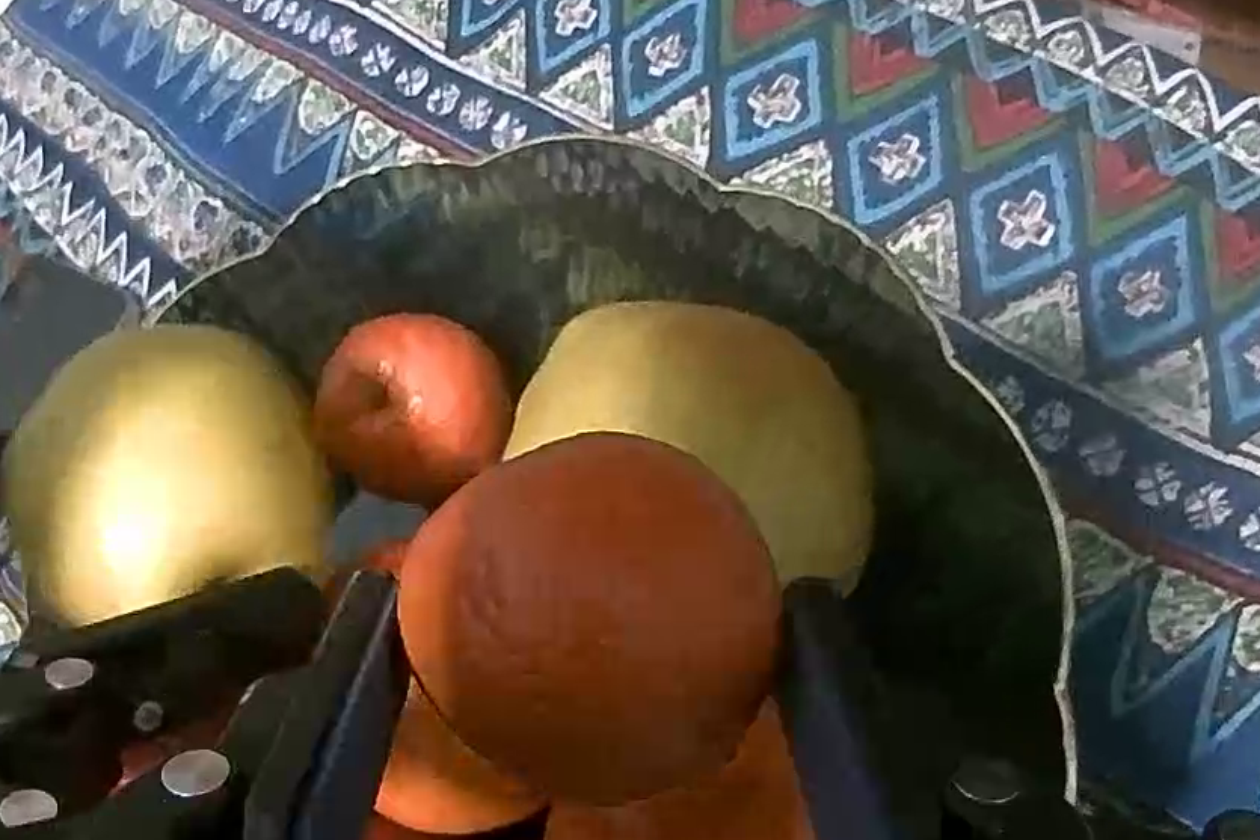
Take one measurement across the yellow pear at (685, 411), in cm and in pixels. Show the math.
True size ≈ 6.9 cm
Endpoints: (548, 351), (873, 494)
Size in pixels = √((873 - 548)² + (494 - 351)²) = 355 px
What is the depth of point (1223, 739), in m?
0.14
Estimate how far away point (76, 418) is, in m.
0.15
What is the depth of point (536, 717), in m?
0.10
